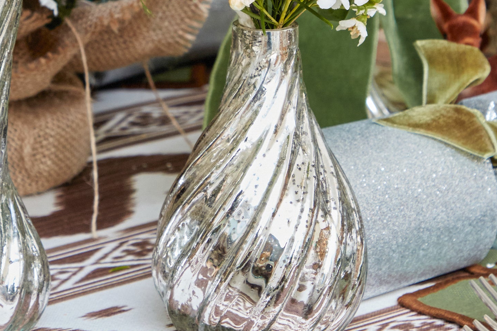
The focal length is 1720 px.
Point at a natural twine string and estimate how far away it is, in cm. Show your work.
Position in the image: (90, 125)
Edges: (68, 20), (96, 235)
Apparent size = √((96 - 68)² + (235 - 20)²) = 217 px
Real size ≈ 10.5 cm
Depth = focal length × real size / apparent size = 1720 × 10.5 / 217 = 83.2 cm
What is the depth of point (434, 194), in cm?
76.1
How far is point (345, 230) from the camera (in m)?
0.698
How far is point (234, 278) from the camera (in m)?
0.687
